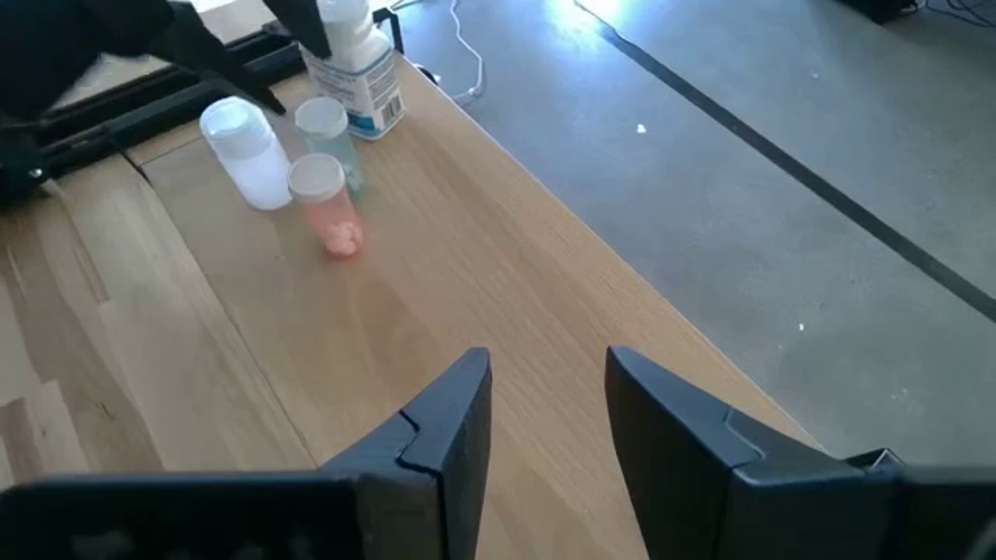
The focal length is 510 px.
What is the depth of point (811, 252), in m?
1.514
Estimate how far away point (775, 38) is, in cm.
202.9
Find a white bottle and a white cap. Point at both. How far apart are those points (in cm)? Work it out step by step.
White bottle: at (354, 77), depth ≈ 29.6 cm
White cap: at (316, 178), depth ≈ 24.6 cm
Offset across the image ≈ 7.0 cm
Depth offset = 29.6 − 24.6 = 5.0 cm
Distance = √(offset across the image² + depth offset²) = √(7.0² + 5.0²) = 8.6 cm
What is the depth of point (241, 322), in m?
0.272
